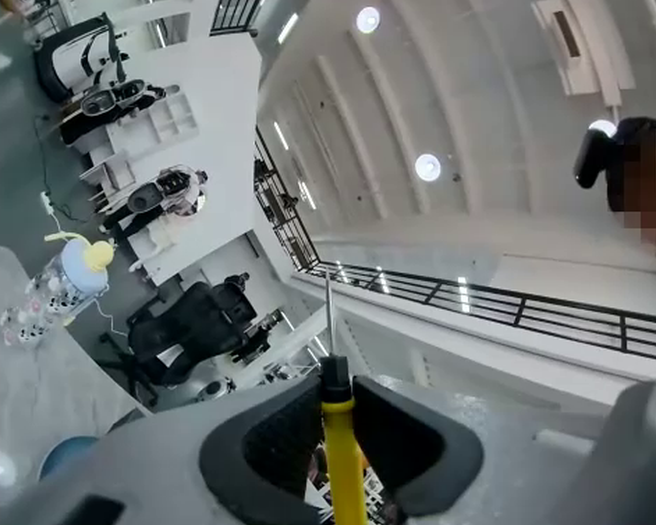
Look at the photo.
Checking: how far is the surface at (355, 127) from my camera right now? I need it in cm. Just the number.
531.6
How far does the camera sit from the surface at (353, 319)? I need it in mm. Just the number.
3360
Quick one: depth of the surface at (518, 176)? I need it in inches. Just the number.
125.9
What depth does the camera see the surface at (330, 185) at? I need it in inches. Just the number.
277.5
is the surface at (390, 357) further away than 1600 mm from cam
yes
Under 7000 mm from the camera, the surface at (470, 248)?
yes
